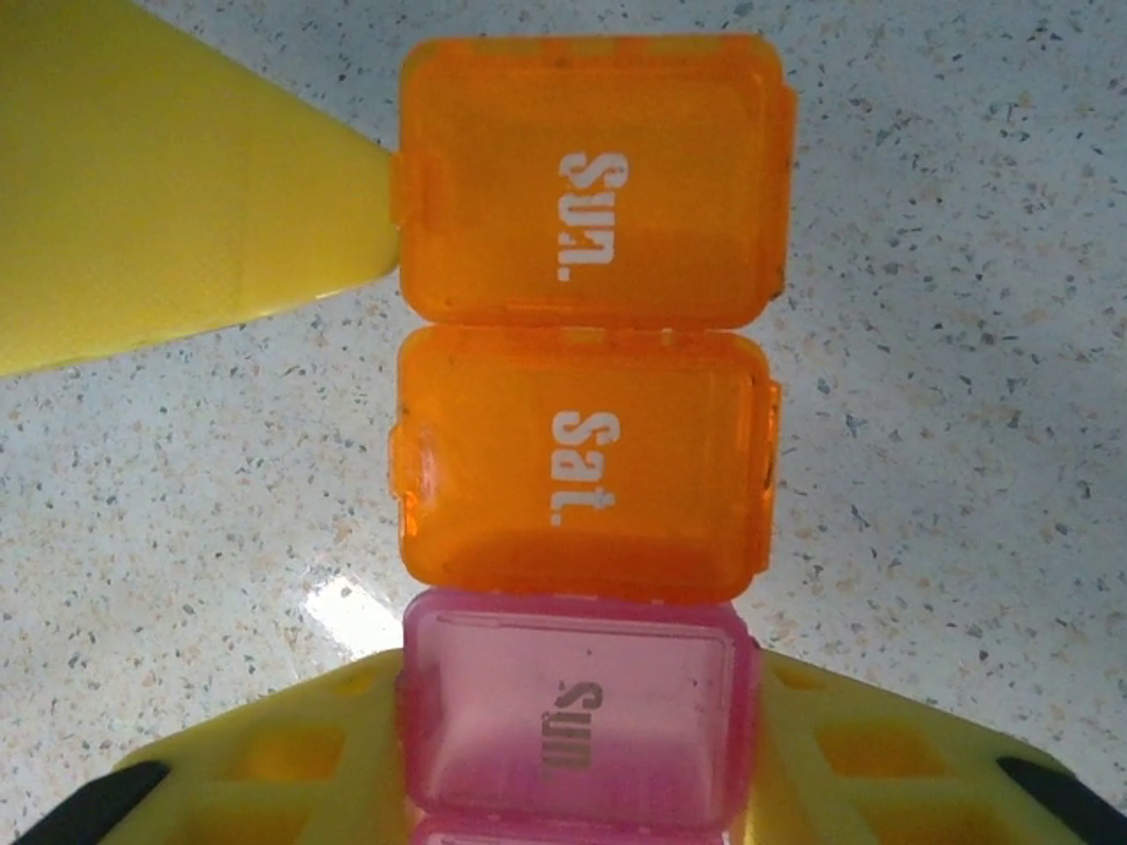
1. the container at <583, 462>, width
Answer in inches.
I'd say 1.1 in.
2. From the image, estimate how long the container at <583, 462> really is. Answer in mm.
40 mm, roughly.
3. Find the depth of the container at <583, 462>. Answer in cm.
Estimated at 7.1 cm.
